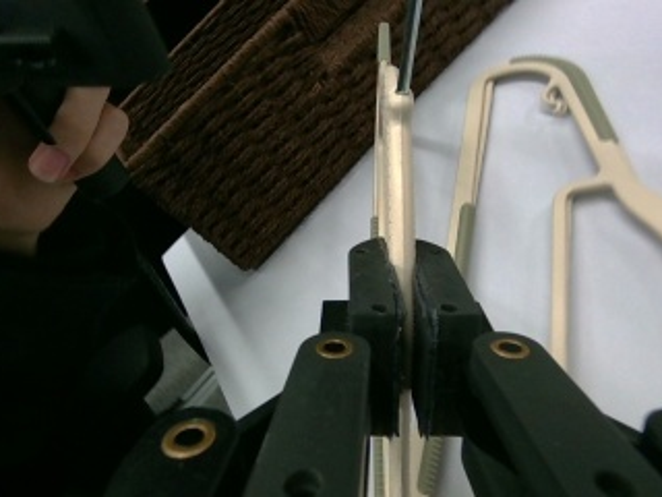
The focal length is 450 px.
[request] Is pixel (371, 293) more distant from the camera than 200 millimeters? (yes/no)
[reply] No.
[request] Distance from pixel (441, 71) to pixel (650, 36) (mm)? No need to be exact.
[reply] Approx. 150 millimeters.
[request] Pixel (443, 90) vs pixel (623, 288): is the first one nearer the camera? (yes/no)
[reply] No.
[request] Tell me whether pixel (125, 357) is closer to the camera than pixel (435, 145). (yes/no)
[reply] No.
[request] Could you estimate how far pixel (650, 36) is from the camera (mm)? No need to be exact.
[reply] Approx. 253 millimeters.
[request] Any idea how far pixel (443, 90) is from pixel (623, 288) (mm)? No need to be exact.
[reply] Approx. 228 millimeters.
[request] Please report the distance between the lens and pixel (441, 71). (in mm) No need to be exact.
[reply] Approx. 366 millimeters.
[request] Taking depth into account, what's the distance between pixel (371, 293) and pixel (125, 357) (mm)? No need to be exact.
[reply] Approx. 379 millimeters.
